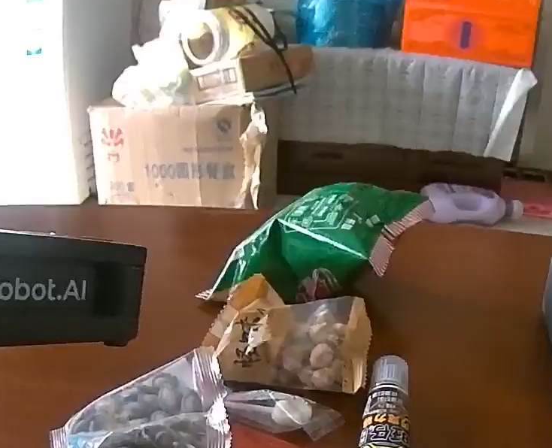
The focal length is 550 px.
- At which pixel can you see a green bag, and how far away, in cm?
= (318, 238), 34 centimeters
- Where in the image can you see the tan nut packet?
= (295, 343)
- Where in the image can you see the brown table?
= (483, 351)
